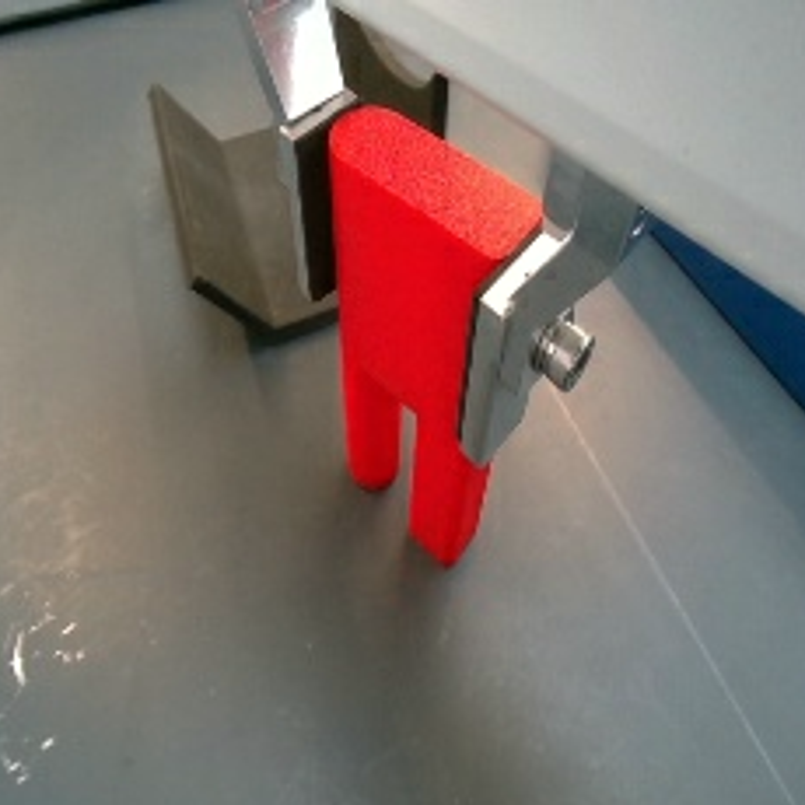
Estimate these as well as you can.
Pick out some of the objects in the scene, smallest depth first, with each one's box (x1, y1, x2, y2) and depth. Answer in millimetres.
1. metal angle bracket: [458, 154, 648, 466]; 110 mm
2. metal angle bracket: [150, 0, 448, 340]; 270 mm

